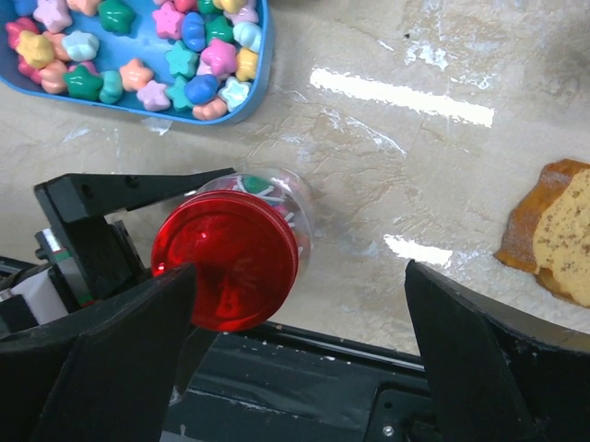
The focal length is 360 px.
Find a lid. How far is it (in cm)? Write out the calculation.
Location: (227, 272)
Opposite edges: (183, 204), (273, 313)
Span in pixels = √((273 − 183)² + (313 − 204)²) = 141 px
Real span ≈ 6.2 cm
Distance from the camera = focal length × real span / span in pixels = 360 × 6.2 / 141 = 15.8 cm
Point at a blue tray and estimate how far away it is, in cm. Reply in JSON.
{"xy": [138, 55], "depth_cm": 26.2}
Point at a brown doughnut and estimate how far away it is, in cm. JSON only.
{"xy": [553, 230], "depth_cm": 24.5}
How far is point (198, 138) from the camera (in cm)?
27.8
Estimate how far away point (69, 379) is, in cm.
6.9
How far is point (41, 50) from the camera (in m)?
0.24
